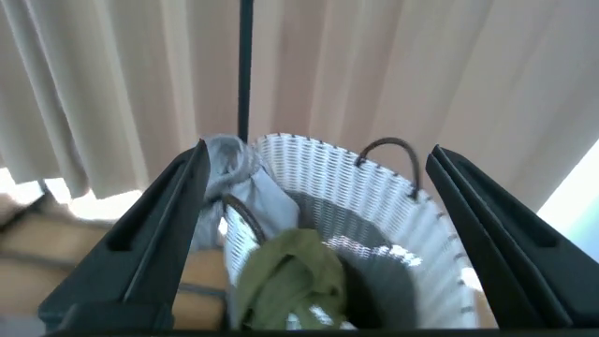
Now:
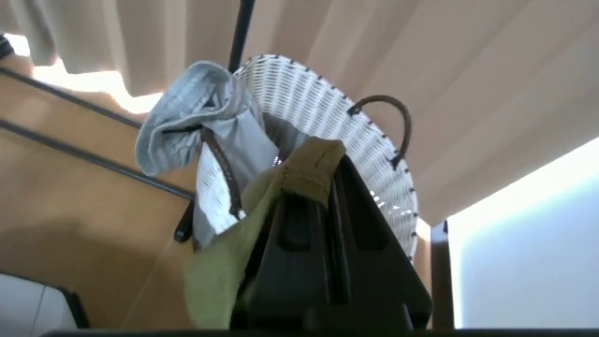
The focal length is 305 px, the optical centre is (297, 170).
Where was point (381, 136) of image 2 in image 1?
[393, 175]
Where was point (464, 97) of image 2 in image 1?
[461, 130]
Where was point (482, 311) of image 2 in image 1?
out of view
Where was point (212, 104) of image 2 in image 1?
[228, 172]
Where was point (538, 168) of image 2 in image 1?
[564, 176]
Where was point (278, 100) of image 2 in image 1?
[289, 174]
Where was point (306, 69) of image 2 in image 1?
[307, 138]
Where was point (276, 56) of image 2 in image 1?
[278, 134]
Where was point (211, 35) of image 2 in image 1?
[219, 135]
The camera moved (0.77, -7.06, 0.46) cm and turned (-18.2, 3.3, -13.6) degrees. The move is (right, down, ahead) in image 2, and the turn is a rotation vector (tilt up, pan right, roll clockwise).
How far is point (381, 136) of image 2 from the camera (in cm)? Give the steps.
Same point in image 1: (393, 175)
Lens distortion: small
Without the rotation = (393, 175) rotated by (18.2, -3.3, 13.6) degrees = (385, 98)
Shift in y = 98 - 136 = -38 px
Pixels from centre = 98 - 170 = -72 px
Depth = (focal length * move down - pixels from centre * move ahead) / shift = (305 * (-7.06) - (-72) * 0.46) / (-38) = (-2153.3 - (-33.12)) / (-38) = -2120.18 / (-38) = 55.8 cm
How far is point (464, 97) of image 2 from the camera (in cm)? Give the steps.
Same point in image 1: (461, 130)
Lens distortion: small
Without the rotation = (461, 130) rotated by (18.2, -3.3, 13.6) degrees = (467, 69)
Shift in y = 69 - 97 = -28 px
Pixels from centre = 69 - 170 = -101 px
Depth = (focal length * move down - pixels from centre * move ahead) / shift = (305 * (-7.06) - (-101) * 0.46) / (-28) = (-2153.3 - (-46.46)) / (-28) = -2106.84 / (-28) = 75.2 cm
